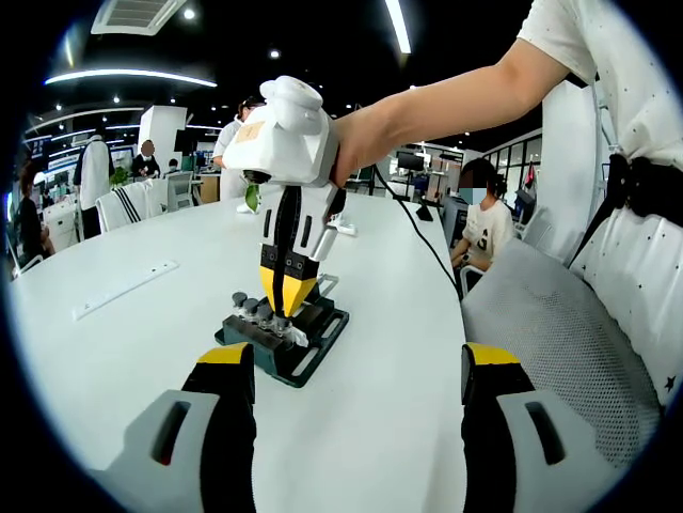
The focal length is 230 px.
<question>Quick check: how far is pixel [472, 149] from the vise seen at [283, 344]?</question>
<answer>About 247.2 in.</answer>
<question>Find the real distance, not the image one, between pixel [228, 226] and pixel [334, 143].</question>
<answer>About 26.2 in.</answer>
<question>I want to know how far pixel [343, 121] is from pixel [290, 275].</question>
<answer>About 5.9 in.</answer>
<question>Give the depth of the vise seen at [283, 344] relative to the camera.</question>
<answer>About 8.3 in.</answer>
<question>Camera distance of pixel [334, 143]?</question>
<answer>About 6.9 in.</answer>
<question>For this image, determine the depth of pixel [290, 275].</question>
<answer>About 7.8 in.</answer>
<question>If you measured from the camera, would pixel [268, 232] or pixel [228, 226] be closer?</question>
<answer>Pixel [268, 232].</answer>
